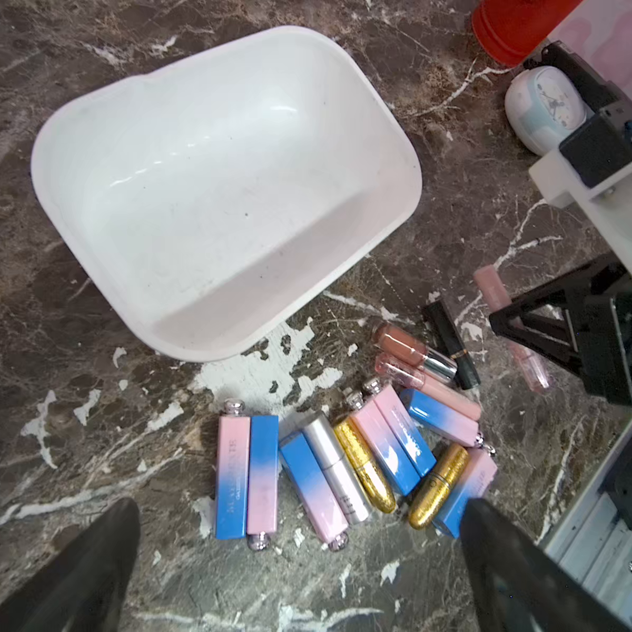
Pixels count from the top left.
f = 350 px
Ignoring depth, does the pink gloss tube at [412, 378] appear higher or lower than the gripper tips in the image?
higher
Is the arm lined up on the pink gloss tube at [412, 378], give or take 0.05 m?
no
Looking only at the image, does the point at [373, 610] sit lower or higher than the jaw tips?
lower
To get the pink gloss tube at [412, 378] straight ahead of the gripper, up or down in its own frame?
down
